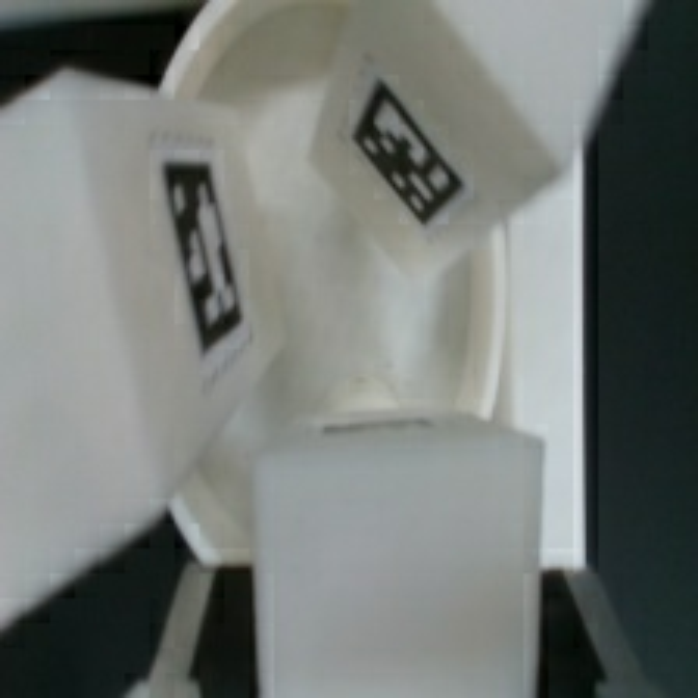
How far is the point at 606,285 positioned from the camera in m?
0.170

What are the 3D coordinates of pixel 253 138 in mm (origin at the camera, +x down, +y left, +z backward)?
(-35, 30, -149)

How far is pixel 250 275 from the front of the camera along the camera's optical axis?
125mm

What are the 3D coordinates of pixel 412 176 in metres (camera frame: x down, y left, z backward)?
(-0.019, -0.012, -0.101)

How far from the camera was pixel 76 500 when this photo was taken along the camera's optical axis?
0.233 feet

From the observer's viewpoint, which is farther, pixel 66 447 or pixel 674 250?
pixel 674 250

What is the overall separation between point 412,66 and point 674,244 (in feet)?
0.451

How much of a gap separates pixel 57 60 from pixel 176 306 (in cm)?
9.7

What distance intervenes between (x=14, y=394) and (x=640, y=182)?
17.9 cm

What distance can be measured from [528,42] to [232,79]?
9.9 cm

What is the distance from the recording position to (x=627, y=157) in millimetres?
167

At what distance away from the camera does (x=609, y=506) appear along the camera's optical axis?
0.578ft

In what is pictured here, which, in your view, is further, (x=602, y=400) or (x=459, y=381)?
(x=602, y=400)

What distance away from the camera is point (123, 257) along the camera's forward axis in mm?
74

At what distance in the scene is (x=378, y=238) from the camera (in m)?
0.129

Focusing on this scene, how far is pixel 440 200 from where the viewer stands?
100 millimetres
